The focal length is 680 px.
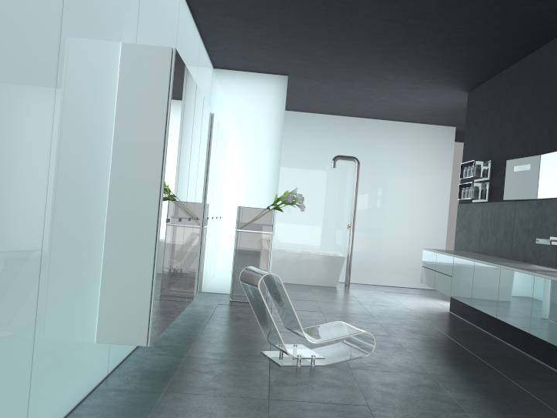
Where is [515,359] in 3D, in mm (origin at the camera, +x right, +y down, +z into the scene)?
(2699, 1713, 7614)

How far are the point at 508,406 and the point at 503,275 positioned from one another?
5.80 ft

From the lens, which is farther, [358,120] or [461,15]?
[358,120]

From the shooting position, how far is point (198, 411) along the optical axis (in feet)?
15.6

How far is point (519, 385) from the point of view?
6.30 metres

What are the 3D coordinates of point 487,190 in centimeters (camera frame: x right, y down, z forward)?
(311, -28, 999)

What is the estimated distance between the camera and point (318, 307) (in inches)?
425

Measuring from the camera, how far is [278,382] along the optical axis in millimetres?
5730

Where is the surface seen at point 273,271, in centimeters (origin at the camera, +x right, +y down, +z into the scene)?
(-10, 130, 1423)

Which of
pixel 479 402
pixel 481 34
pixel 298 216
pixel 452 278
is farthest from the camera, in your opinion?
pixel 298 216

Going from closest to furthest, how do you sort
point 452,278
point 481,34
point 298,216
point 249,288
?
point 249,288
point 481,34
point 452,278
point 298,216

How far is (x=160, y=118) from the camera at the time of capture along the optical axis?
16.8 ft

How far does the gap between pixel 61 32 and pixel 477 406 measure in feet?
13.5

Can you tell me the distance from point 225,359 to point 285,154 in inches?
367

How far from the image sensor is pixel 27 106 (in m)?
3.37

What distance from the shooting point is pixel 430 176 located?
15.5 metres

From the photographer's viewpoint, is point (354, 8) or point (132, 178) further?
point (354, 8)

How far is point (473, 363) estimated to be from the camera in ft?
23.5

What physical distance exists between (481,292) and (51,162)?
531cm

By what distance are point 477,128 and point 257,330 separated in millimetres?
5157

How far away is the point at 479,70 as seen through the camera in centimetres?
992

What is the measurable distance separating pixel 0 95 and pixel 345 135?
41.8 ft

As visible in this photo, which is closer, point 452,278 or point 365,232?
point 452,278
